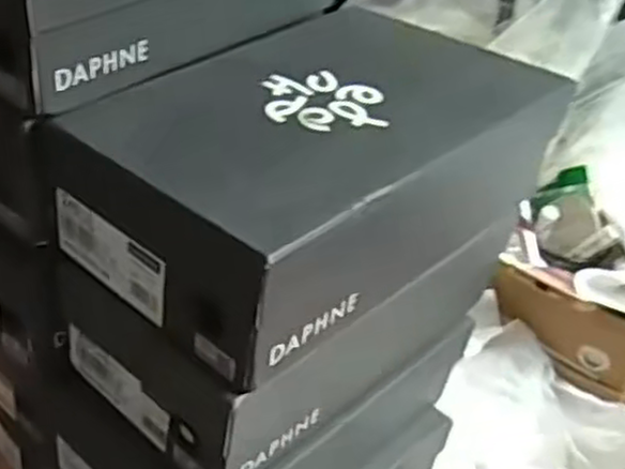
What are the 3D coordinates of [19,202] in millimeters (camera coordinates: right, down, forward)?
(-190, -22, 479)

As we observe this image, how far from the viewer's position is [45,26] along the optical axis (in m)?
0.406

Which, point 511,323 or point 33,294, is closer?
point 33,294

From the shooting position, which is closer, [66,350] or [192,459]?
[192,459]

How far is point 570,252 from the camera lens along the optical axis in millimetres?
878

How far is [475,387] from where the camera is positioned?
0.789 metres

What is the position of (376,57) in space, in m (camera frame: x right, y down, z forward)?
(0.038, -0.118, 0.550)

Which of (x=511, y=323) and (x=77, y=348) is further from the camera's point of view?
(x=511, y=323)

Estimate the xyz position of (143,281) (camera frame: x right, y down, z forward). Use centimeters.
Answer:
(-9.7, 2.6, 43.4)

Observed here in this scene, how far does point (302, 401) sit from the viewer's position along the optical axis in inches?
19.31

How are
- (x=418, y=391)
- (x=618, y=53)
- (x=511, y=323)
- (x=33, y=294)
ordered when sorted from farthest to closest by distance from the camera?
(x=618, y=53) > (x=511, y=323) > (x=418, y=391) > (x=33, y=294)

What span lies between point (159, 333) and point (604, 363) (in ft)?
1.711

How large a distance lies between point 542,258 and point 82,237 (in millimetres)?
533

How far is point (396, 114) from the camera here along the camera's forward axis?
49.2 cm

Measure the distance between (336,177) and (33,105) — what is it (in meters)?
0.179

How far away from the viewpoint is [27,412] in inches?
22.57

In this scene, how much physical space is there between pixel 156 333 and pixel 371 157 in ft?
0.516

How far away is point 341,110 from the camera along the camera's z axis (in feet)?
1.603

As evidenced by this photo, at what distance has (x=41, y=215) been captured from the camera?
0.477 meters

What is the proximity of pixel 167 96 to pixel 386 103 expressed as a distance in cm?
13.4

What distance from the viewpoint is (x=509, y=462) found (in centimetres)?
75.6

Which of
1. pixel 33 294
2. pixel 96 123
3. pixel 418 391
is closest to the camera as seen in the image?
pixel 96 123

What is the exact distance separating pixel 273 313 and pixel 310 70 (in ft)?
0.688
